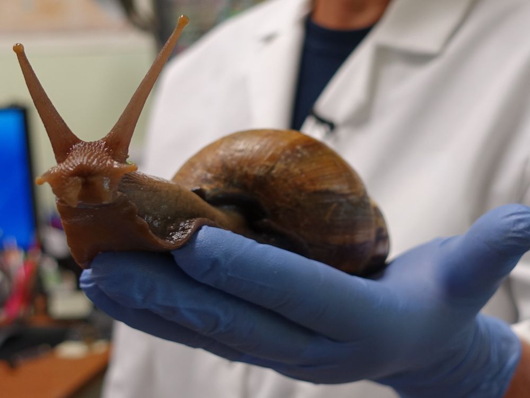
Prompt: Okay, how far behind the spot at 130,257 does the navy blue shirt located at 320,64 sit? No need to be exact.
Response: 37 cm

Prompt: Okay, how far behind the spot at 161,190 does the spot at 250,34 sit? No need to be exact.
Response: 47 cm

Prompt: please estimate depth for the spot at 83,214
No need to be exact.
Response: 51 cm

